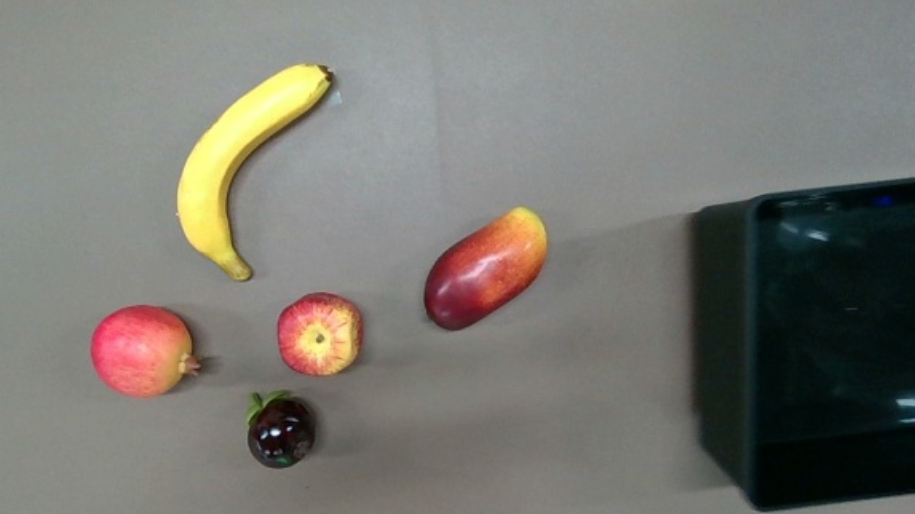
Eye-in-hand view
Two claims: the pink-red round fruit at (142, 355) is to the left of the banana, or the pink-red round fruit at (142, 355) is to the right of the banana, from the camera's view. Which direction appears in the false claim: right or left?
right
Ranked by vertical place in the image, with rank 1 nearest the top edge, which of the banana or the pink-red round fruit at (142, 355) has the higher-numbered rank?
the pink-red round fruit
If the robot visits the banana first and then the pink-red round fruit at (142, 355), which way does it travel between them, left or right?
left
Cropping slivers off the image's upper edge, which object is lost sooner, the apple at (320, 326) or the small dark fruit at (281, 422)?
the apple
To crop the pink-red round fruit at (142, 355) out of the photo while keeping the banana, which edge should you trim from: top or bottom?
bottom
